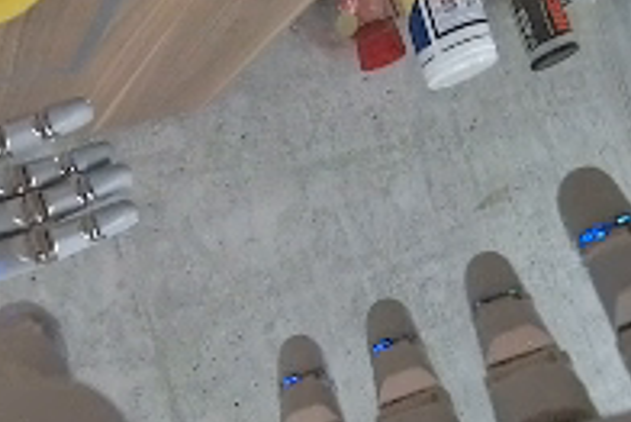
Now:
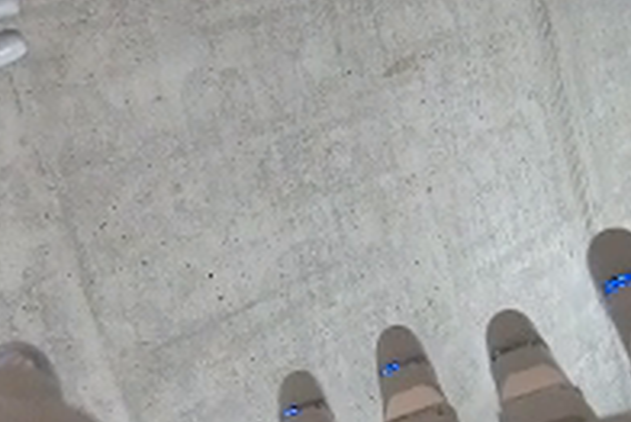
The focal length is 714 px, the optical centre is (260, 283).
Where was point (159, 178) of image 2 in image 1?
[252, 319]
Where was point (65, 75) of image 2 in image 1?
[163, 220]
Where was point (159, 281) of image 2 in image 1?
out of view
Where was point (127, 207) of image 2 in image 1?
[220, 349]
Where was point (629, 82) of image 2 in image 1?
out of view
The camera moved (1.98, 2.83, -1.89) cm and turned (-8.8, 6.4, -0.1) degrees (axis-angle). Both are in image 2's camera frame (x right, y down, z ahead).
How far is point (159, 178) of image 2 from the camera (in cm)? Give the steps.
In image 1: (252, 319)
Lens distortion: small, but non-square pixels can throw off triangulation
Depth ~ 103.3 cm
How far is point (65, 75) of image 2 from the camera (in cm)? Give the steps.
In image 1: (163, 220)
Lens distortion: small, but non-square pixels can throw off triangulation
Depth ~ 96.0 cm
